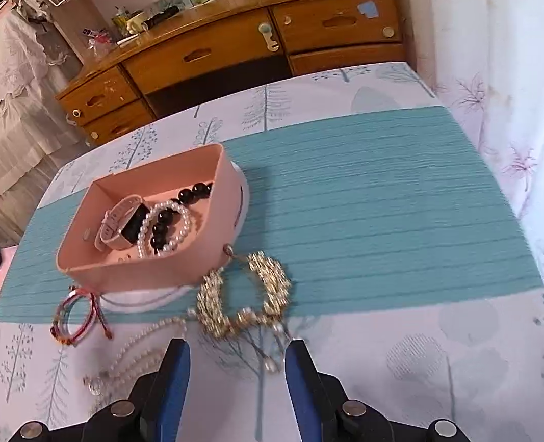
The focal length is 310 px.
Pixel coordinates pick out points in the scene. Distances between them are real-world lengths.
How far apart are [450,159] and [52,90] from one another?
140.0 centimetres

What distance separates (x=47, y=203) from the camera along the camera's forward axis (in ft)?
1.529

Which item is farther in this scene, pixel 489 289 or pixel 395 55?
pixel 395 55

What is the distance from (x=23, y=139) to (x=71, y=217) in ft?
3.162

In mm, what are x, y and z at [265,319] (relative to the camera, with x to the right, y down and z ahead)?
(-4, 67, 207)

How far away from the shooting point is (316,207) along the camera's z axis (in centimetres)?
26.4

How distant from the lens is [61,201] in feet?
1.455

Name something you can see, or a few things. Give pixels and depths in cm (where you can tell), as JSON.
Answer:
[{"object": "gold chain necklace", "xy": [243, 295]}, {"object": "red cord bracelet", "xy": [78, 316]}, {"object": "pearl necklace", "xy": [134, 357]}, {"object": "teal table runner", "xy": [376, 209], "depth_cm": 24.5}, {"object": "tree-print cloth", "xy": [427, 362], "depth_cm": 16.0}, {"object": "pink tray", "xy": [141, 275], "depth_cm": 23.8}]

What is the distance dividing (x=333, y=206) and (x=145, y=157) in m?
0.290

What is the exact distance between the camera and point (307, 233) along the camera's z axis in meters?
0.249

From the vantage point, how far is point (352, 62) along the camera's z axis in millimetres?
805

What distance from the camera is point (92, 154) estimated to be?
0.513 meters

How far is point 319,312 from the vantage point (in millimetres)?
203

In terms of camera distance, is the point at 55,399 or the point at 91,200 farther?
the point at 91,200

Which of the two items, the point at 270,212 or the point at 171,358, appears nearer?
the point at 171,358

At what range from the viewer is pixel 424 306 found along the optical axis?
184 millimetres

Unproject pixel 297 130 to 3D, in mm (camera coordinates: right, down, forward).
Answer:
(30, -103, 344)

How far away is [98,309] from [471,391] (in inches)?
12.56
